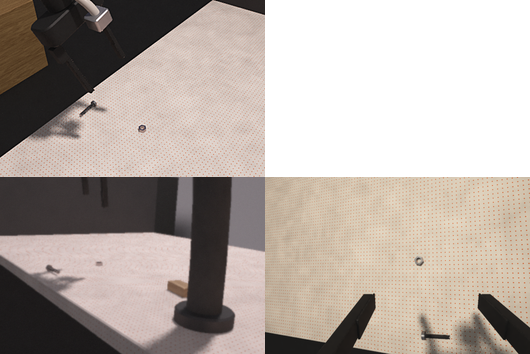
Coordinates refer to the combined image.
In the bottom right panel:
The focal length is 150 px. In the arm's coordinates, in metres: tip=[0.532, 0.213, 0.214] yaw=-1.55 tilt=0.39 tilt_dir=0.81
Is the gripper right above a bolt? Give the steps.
Bolt: pixel (433, 336)
Where the gripper would land: (444, 283)
Offset right in the image ≈ -0.020 m
Offset up in the image ≈ -0.095 m
Image right, in the arm's axes = (cos(yaw), sin(yaw)) = (cos(-1.55), sin(-1.55)) = (0.021, -1.000)
Image up, in the arm's axes = (-sin(yaw), cos(yaw)) = (1.000, 0.021)
Move = offset right × image right + offset up × image up = -0.020 × (0.021, -1.000) + (-0.095) × (1.000, 0.021) = (-0.095, 0.018) m
Goal = tip + move = (0.532, 0.213) + (-0.095, 0.018) = (0.437, 0.231) m
Distance to move = √((-0.095)² + 0.018²) = 0.097 m
Lined up (within 0.02 m)? 0.097 ≥ 0.02, so no
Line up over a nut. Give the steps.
Nut: pixel (416, 258)
Where the gripper would land: (444, 283)
Offset right in the image ≈ -0.053 m
Offset up in the image ≈ 0.049 m
Image right, in the arm's axes = (cos(yaw), sin(yaw)) = (cos(-1.55), sin(-1.55)) = (0.021, -1.000)
Image up, in the arm's axes = (-sin(yaw), cos(yaw)) = (1.000, 0.021)
Move = offset right × image right + offset up × image up = -0.053 × (0.021, -1.000) + 0.049 × (1.000, 0.021) = (0.048, 0.054) m
Goal = tip + move = (0.532, 0.213) + (0.048, 0.054) = (0.580, 0.267) m
Distance to move = √(0.048² + 0.054²) = 0.072 m
Already lined up (within 0.02 m)? 0.072 ≥ 0.02, so no
